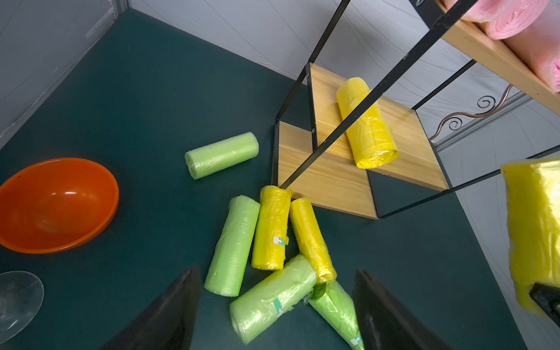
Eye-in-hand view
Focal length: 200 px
camera-to-spot at pixel x=154, y=121 distance:
38.6 cm
closer one (the spot at pixel x=111, y=268, the spot at pixel x=113, y=105):
The spot at pixel x=111, y=268
which nearer the spot at pixel x=102, y=265 or the spot at pixel x=182, y=97:
The spot at pixel x=102, y=265
the spot at pixel x=304, y=139 distance from the spot at pixel x=369, y=138:
25.5 cm
the spot at pixel x=369, y=138 distance from viewpoint:
27.0 cm
the spot at pixel x=102, y=265 to the spot at pixel x=154, y=121 dist:
24.4 cm
depth reading for the spot at pixel x=304, y=139:
51.6 cm
